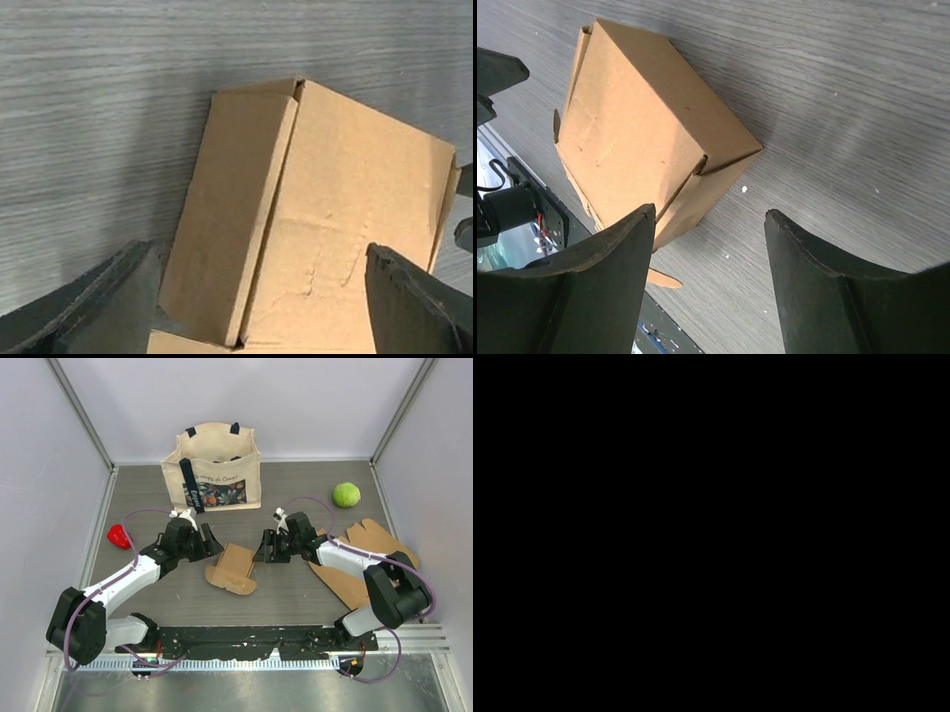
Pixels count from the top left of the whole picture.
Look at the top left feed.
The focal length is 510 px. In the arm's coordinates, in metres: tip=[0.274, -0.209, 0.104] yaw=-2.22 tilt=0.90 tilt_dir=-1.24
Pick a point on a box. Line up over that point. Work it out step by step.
Box: pixel (310, 238)
Going straight down, the gripper lands at: (143, 202)
Gap right in the image ≈ 0.042 m
Gap up in the image ≈ -0.008 m
Image right, in the arm's axes = (cos(yaw), sin(yaw)) = (cos(-2.22), sin(-2.22)) = (-0.605, -0.797)
Image up, in the arm's axes = (-sin(yaw), cos(yaw)) = (0.797, -0.605)
Move = gap right · image right + gap up · image up = 0.042 · (-0.605, -0.797) + (-0.008) · (0.797, -0.605) = (-0.032, -0.029) m
Target = tip + move = (0.274, -0.209) + (-0.032, -0.029) = (0.242, -0.238) m
Distance to move = √((-0.032)² + (-0.029)²) = 0.043 m
Lined up to begin with (within 0.02 m)? 0.043 ≥ 0.02, so no
